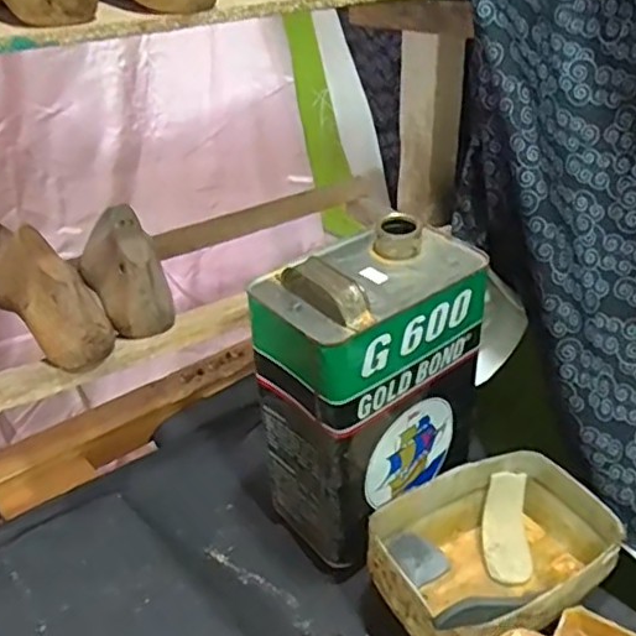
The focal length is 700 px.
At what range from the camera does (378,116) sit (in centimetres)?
91.2

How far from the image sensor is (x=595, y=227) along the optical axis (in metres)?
0.64

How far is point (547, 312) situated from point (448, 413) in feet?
0.42

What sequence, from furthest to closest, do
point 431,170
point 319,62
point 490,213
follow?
1. point 319,62
2. point 431,170
3. point 490,213

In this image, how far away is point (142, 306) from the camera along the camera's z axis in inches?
21.60

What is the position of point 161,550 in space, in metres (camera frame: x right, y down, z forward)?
(-0.134, 0.199, 0.608)

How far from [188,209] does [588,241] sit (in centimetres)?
68.6

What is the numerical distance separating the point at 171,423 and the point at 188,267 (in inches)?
16.55

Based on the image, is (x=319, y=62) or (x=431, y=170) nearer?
(x=431, y=170)

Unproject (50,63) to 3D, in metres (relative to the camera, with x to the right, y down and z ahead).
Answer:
(-0.373, -0.354, 0.987)

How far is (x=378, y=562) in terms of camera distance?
1.693ft

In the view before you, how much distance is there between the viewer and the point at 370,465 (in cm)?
54.2

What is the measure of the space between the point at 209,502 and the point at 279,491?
115mm

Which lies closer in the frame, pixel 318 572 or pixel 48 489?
pixel 318 572

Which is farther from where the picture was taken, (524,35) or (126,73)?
(126,73)

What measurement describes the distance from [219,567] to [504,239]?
42.0cm

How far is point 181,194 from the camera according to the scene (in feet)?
3.70

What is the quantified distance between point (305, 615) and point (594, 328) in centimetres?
36.1

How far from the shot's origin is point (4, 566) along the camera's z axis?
0.59m

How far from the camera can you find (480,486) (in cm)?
59.8

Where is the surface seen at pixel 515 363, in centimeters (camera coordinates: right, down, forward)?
(21.3, 4.9, 75.2)

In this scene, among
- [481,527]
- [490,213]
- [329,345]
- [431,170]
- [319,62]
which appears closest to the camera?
[329,345]

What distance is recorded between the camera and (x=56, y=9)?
0.42m
